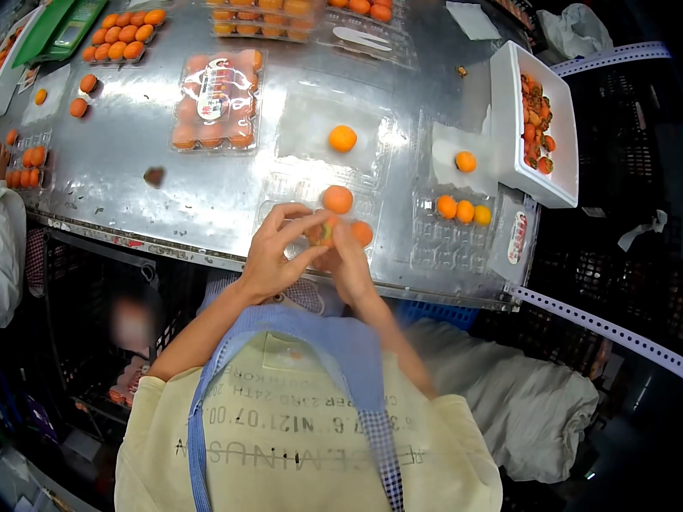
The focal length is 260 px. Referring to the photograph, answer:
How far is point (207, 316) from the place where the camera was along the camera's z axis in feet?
0.999

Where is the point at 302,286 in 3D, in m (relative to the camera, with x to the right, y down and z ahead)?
(-0.062, 0.049, 0.412)

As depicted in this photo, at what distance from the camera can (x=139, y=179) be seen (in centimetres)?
38.3

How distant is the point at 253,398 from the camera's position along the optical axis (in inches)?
7.30

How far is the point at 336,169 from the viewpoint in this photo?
481mm

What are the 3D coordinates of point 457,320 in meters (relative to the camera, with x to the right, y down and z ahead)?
(0.689, 0.381, 1.420)

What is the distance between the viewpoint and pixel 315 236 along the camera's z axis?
12.91 inches

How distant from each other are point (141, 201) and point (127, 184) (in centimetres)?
5.5

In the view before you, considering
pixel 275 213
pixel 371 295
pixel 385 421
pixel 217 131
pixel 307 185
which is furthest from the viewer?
pixel 307 185

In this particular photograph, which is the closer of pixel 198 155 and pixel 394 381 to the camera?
pixel 394 381

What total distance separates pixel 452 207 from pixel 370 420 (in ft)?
1.486

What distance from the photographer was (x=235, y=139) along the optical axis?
392 millimetres

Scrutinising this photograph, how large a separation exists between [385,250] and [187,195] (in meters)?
0.402

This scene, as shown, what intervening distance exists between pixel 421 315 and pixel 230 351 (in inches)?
51.59

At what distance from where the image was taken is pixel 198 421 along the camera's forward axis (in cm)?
16.4

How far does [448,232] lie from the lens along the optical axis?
54.1 cm

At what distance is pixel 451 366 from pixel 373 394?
0.845 meters

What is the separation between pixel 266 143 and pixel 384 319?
0.369m

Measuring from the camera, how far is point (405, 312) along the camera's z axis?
1333mm

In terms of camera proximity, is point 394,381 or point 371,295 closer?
point 394,381

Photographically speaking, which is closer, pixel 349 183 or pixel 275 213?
pixel 275 213

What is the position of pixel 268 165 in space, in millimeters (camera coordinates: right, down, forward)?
(-133, -167, 452)

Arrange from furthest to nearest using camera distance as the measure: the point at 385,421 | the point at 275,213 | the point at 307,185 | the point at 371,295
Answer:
the point at 307,185
the point at 371,295
the point at 275,213
the point at 385,421
